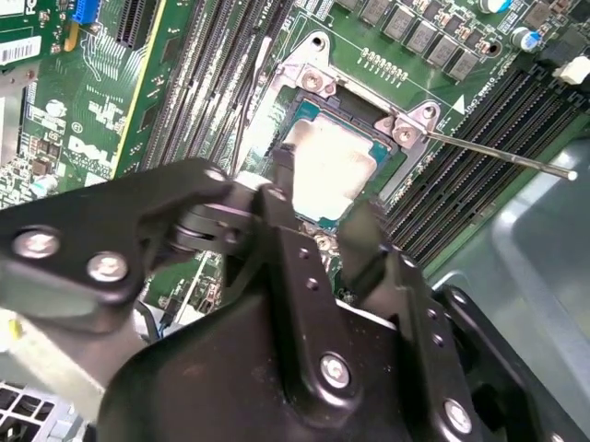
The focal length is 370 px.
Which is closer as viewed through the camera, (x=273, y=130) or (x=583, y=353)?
(x=583, y=353)

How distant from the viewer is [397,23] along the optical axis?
134 millimetres

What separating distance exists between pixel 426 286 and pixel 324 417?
64 mm

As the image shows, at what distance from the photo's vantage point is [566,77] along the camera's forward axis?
13.2 centimetres

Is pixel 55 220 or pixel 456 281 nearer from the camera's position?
pixel 55 220

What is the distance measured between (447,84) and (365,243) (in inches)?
3.01

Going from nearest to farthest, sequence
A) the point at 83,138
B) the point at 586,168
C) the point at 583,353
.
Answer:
the point at 583,353, the point at 586,168, the point at 83,138

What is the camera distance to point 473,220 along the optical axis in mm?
185

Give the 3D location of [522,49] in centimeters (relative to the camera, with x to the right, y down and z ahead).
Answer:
(8.7, -6.5, 13.8)

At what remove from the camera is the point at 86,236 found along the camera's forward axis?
67 mm

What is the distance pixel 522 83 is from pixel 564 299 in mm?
88

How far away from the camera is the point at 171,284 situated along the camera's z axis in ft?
0.750

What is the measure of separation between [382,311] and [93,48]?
156 millimetres

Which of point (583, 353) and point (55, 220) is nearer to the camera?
point (55, 220)

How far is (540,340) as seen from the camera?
13.7 centimetres

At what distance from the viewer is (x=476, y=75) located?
0.149 meters

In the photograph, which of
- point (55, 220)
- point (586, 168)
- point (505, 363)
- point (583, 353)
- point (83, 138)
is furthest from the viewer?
point (83, 138)

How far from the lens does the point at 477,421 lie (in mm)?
68

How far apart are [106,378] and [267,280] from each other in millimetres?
37

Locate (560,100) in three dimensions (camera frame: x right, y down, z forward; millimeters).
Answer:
(109, -49, 148)

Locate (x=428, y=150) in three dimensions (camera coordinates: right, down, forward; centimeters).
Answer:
(6.2, -3.2, 16.8)

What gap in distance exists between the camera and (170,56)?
14.2cm

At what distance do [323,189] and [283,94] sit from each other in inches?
1.84
